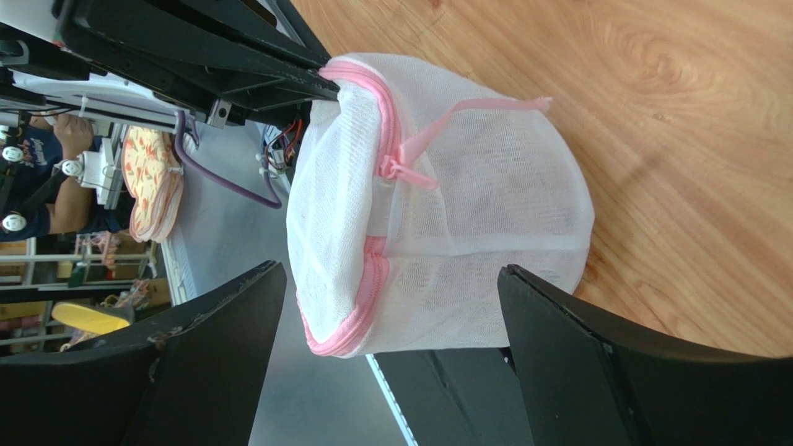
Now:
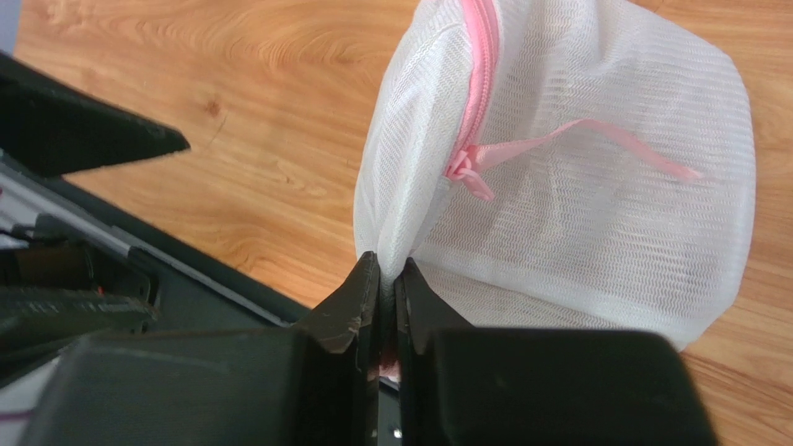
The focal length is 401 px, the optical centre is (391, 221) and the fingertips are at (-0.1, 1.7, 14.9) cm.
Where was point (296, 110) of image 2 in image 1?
[505, 30]
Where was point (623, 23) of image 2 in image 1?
out of view
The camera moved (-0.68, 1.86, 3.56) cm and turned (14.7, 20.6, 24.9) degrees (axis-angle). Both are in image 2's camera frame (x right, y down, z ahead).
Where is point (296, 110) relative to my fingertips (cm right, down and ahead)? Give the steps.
Match in image 1: (505, 30)
Lens distortion: small
Corrected for the turn = (505, 30) rotated by (-14.7, -20.6, -24.9) degrees = (297, 146)
Disparity in y = 146 - 110 = 36 px
Pixels from centre = 146 - 221 = -75 px
Depth = (focal length × move down - pixels from centre × move ahead) / disparity = (401 × 1.86 - (-75) × 3.56) / 36 = (745.86 - (-267)) / 36 = 1012.86 / 36 = 28.1 cm
Right of the camera = (x - centre x) × depth / focal length = (296 - 391) × 28.1 / 401 = -6.7 cm
Down from the camera = (y - centre y) × depth / focal length = (110 - 221) × 28.1 / 401 = -7.8 cm
From the fingertips = (right, down, depth) - fingertips = (-6.7, -7.8, 28.1) - (-0.1, 1.7, 14.9) = (-6.6, -9.5, 13.2) cm
Between the fingers? no
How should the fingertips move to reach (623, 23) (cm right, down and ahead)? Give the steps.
Match in image 1: out of view, so can't triangulate
Depth ≈ 18.0 cm
Right of the camera ≈ 10.6 cm
Down from the camera ≈ -9.0 cm
From the fingertips = (right, down, depth) - fingertips = (10.6, -9.0, 18.0) - (-0.1, 1.7, 14.9) = (10.7, -10.7, 3.1) cm
Between the fingers? no
